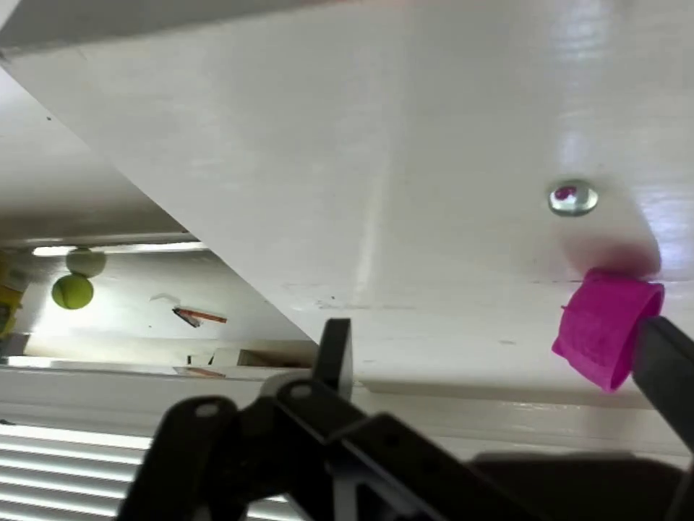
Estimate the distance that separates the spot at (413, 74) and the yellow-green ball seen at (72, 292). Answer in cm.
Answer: 89.9
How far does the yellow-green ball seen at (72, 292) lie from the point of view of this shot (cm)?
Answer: 92.3
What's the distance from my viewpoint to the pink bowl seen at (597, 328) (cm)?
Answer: 23.9
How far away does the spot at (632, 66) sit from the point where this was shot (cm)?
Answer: 14.6
